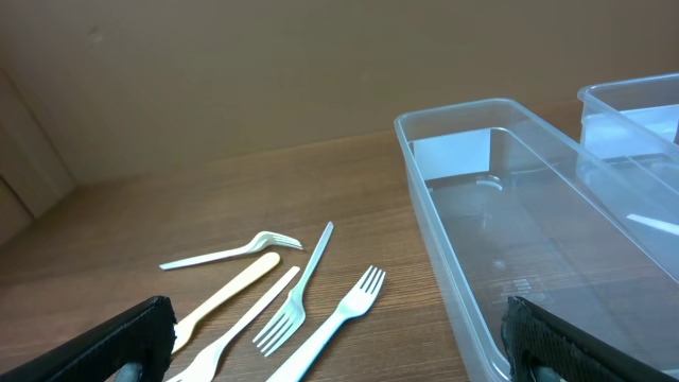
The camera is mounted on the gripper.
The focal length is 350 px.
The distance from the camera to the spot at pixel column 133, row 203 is 21.8 in.
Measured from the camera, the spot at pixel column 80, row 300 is 14.7 in away.
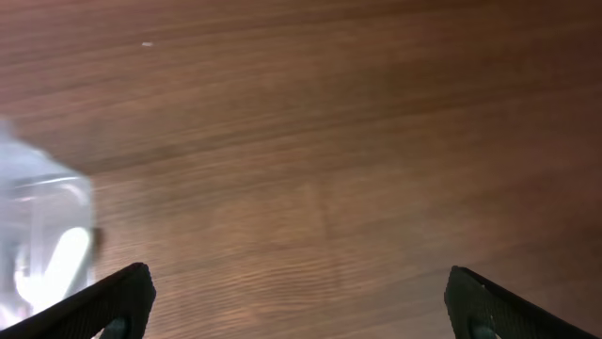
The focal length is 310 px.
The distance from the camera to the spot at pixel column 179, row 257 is 9.9 in.
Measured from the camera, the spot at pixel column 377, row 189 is 10.7 in away.
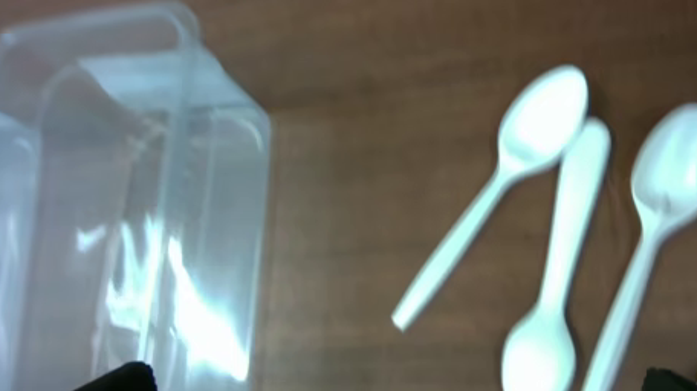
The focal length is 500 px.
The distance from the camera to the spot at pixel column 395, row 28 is 12.7 in.
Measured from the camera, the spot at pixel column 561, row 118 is 10.1 in away.
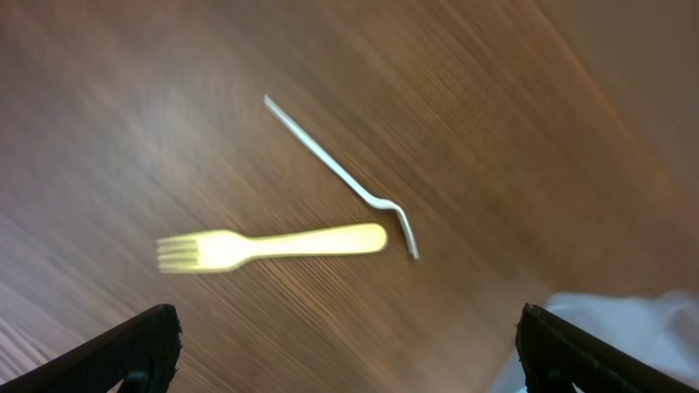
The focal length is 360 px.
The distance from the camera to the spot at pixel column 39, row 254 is 8.5 in.
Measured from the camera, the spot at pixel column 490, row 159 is 12.8 in away.
